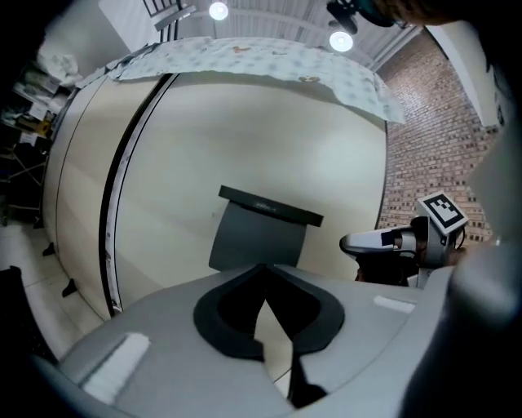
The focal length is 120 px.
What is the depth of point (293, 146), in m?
0.290
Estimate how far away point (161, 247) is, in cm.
30.1
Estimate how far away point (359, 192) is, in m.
0.279
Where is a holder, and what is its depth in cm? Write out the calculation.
Location: (259, 233)
Endpoints: (219, 227), (300, 251)
Size in pixels = sqrt((300 - 219)^2 + (251 - 227)^2) = 84 px
Actual size: about 12.7 cm
Depth = focal length * actual size / size in pixels = 120 * 12.7 / 84 = 18.1 cm
